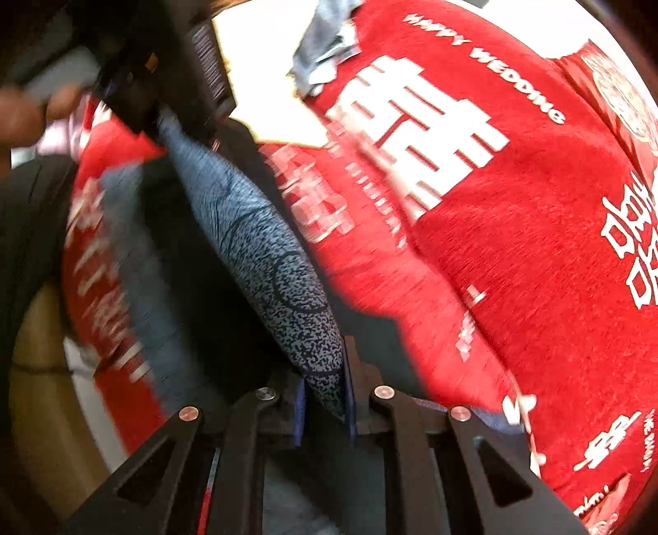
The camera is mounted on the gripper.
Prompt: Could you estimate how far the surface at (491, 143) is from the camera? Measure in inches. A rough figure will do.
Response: 13 inches or so.

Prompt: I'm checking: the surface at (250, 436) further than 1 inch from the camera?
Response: yes

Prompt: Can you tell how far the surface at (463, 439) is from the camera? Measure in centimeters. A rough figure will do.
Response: Its depth is about 5 centimeters.

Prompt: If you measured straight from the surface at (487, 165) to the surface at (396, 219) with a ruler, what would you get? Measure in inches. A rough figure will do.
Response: Looks like 8 inches.

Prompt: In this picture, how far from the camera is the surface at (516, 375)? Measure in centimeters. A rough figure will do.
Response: That's 35 centimeters.

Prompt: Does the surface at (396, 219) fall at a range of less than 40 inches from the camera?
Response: yes

